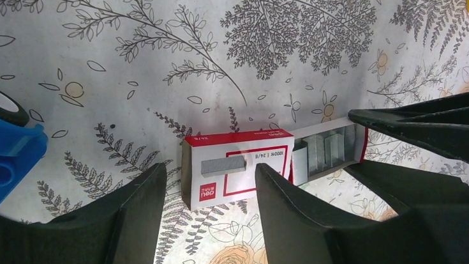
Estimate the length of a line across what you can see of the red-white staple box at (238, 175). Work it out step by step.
Actual span ≈ 3.9 cm
Opposite edges: (235, 133), (240, 199)
Span in the image = √((240 − 235)² + (199 − 133)²) = 66 px
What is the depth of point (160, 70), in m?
0.14
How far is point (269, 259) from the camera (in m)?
0.11
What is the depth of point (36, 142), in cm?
10.4
